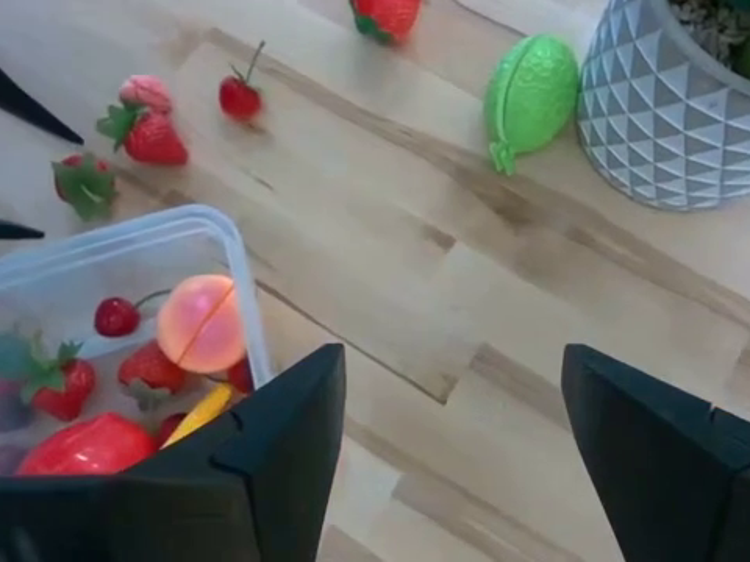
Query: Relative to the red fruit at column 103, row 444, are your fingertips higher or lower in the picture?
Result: Higher.
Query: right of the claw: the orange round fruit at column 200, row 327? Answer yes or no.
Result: No.
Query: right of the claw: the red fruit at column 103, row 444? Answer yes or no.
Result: No.
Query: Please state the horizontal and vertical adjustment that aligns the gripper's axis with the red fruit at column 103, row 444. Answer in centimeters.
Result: 17 centimeters to the left, 11 centimeters down.
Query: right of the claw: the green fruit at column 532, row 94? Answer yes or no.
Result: Yes.
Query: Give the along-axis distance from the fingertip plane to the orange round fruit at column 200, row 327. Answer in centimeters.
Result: Roughly 14 centimeters.
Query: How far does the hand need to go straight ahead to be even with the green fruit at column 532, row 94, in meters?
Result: Roughly 0.21 meters.
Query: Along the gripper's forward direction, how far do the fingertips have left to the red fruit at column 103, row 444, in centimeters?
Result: Roughly 11 centimeters.
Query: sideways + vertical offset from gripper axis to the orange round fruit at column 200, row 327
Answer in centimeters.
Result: 12 centimeters to the left, 6 centimeters down.
